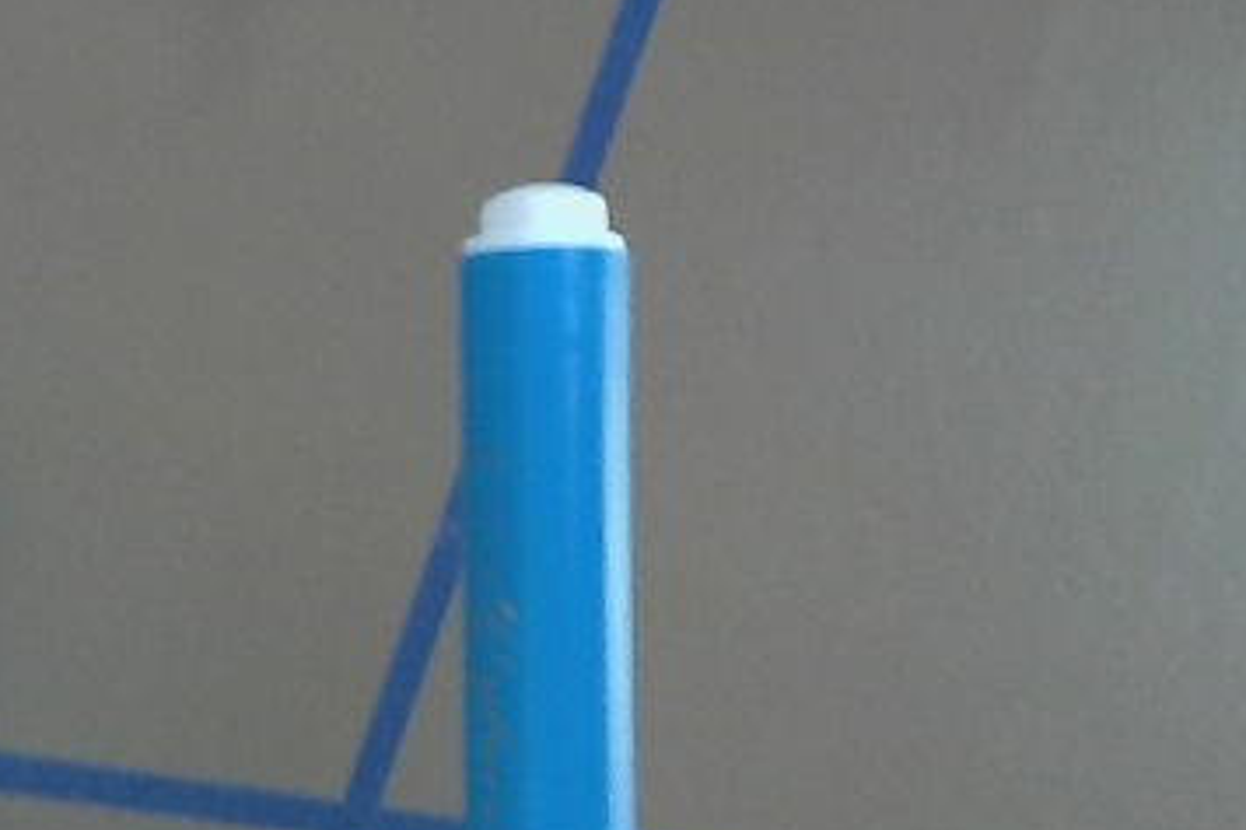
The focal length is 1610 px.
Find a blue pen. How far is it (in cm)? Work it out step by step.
Location: (540, 267)
Edge pixels: (468, 673), (629, 671)
Apparent span = sqrt((629 - 468)^2 + (673 - 671)^2) = 161 px
True span ≈ 1.3 cm
Distance = focal length * true span / apparent span = 1610 * 1.3 / 161 = 13.0 cm
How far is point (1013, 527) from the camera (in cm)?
45.5
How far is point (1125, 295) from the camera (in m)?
0.454
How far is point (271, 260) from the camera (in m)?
0.365
